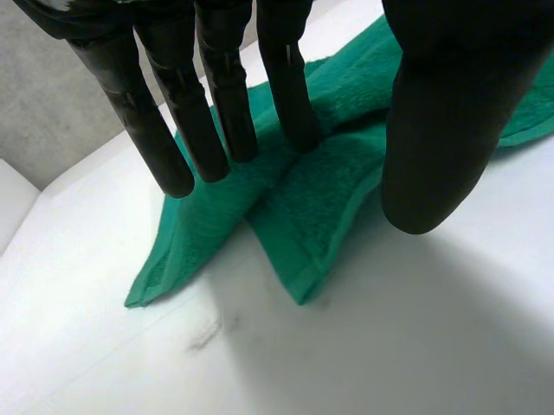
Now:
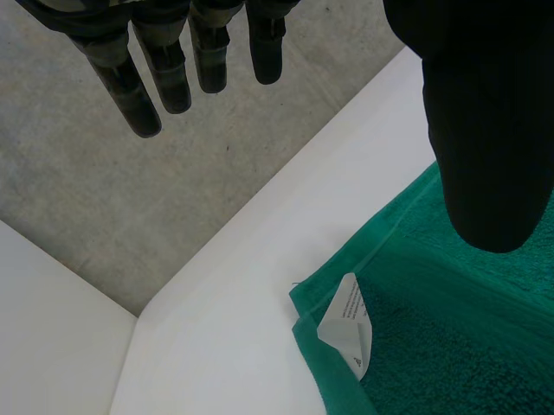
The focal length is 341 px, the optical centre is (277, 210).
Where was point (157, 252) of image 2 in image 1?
[70, 125]
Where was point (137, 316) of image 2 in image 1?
[40, 190]
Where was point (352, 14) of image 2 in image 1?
out of view
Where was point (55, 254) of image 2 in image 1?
out of view
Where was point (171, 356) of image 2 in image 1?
[70, 218]
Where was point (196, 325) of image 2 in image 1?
[101, 193]
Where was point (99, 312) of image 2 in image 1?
out of view
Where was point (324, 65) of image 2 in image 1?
out of view
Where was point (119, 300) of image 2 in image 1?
[20, 170]
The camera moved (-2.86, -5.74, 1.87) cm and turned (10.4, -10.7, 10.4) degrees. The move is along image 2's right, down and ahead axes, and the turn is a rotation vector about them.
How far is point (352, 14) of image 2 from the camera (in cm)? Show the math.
Match in image 1: out of view, so can't triangulate
Estimated depth ≈ 62.6 cm
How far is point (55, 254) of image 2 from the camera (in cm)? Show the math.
Match in image 1: out of view, so can't triangulate
Estimated depth ≈ 60.4 cm
